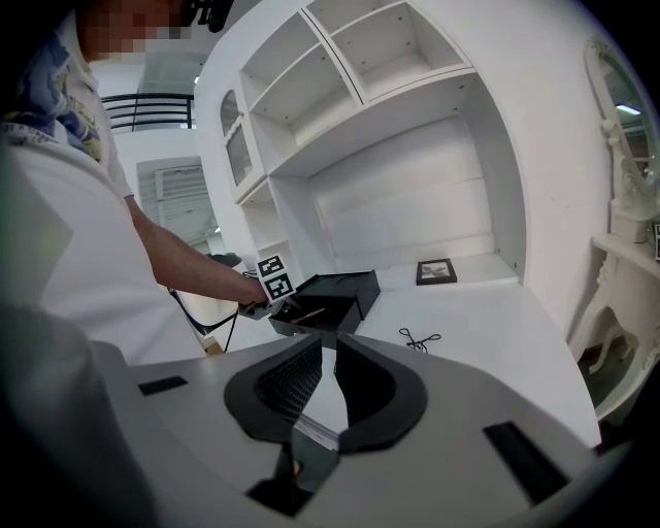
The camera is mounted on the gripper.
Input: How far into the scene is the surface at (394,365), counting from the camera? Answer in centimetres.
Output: about 6.2 cm
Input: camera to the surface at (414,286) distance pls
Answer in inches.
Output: about 16.8 in
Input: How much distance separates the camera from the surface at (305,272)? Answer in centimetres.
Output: about 62.2 cm
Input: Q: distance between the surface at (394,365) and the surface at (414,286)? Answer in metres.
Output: about 0.425 m
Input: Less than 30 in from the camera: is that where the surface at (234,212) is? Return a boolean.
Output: false
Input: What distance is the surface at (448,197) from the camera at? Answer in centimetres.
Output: about 44.7 cm
